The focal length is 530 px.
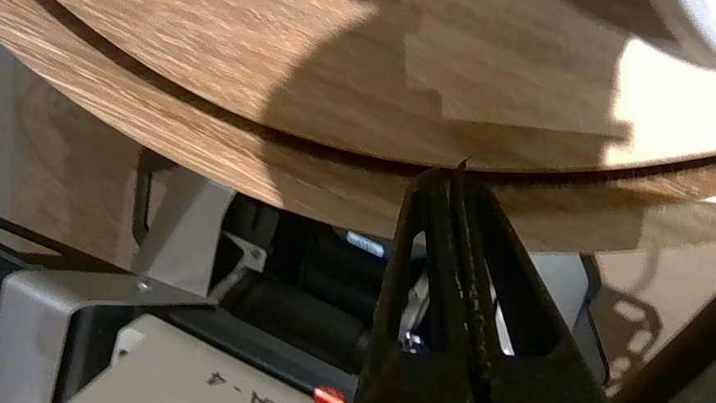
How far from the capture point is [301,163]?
157 millimetres

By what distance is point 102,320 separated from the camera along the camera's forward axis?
0.38 m

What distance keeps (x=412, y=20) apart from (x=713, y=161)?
8.0cm

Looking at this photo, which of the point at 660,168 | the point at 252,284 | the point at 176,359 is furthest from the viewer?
the point at 252,284

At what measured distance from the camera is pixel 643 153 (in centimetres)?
12.3

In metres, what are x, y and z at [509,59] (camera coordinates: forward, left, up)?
(0.128, -0.037, 0.035)

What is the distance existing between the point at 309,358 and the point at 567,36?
1.079ft

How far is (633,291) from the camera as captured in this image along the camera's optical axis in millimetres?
754

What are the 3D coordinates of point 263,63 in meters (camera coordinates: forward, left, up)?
(0.151, 0.027, 0.039)

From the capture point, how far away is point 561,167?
0.13 meters

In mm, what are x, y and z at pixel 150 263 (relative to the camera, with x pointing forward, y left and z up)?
(708, 272, -82)

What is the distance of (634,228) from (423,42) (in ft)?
0.23

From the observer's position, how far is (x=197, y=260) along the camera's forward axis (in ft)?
2.20

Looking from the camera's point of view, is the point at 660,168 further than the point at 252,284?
No

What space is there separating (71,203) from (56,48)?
1.08 metres

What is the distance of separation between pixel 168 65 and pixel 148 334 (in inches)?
10.02

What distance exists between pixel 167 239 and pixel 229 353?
1.147 ft

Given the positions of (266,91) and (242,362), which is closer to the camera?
(266,91)

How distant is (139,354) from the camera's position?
0.34 metres

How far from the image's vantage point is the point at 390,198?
149 mm

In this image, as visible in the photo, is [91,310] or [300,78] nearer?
[300,78]

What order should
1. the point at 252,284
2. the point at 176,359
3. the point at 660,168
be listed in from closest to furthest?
the point at 660,168 → the point at 176,359 → the point at 252,284

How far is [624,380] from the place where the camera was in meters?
0.81
